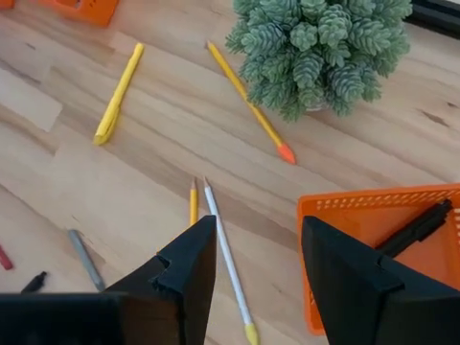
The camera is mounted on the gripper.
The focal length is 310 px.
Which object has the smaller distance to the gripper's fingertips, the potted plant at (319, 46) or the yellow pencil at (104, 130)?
the potted plant
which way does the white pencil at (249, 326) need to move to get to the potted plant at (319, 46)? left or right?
right
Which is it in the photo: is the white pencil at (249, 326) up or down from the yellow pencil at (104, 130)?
down
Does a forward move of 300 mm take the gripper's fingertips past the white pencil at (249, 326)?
yes
